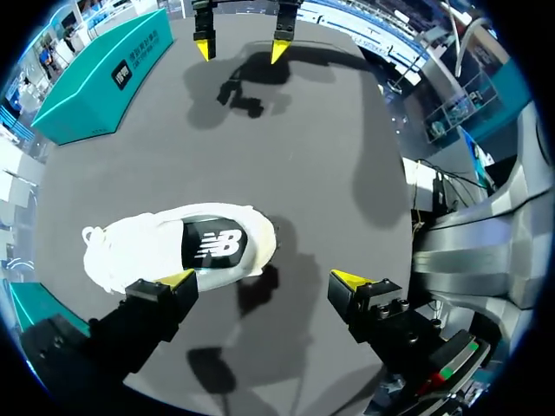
The image puts the surface at (204, 107) at a depth of 27.9 cm.
Of the surface at (199, 261) and the surface at (259, 123), the more remote from the camera is the surface at (259, 123).
In camera coordinates, the surface at (250, 314) has a depth of 22.5 cm.
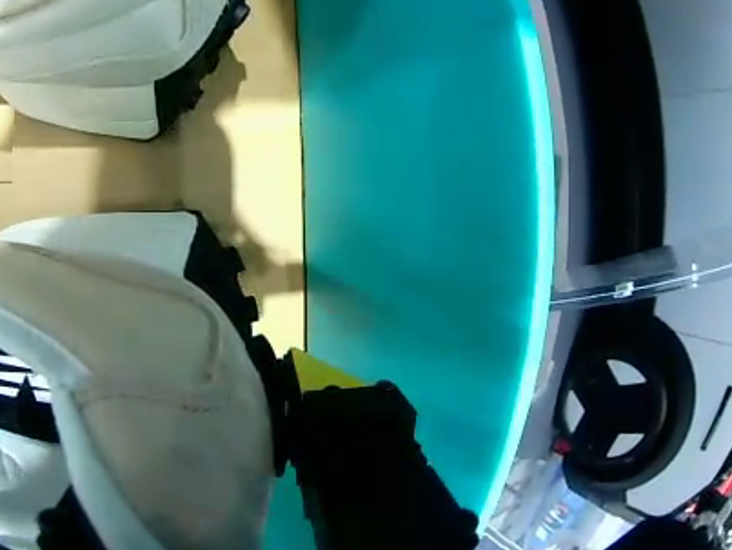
The image puts the surface at (55, 120) at a depth of 11.3 cm.
Of the surface at (400, 298) and the surface at (340, 118), the more remote from the camera is the surface at (340, 118).
In camera coordinates, the surface at (387, 334) has a depth of 13.4 cm.
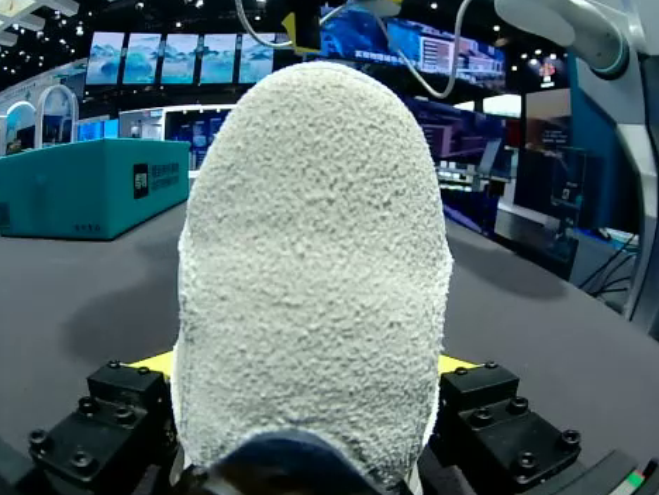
The image puts the surface at (223, 37) at a depth of 397.1 cm.
Of the surface at (386, 215) and the surface at (199, 38), the more remote from the camera is the surface at (199, 38).
In camera coordinates, the surface at (117, 34) has a depth of 319.9 cm.
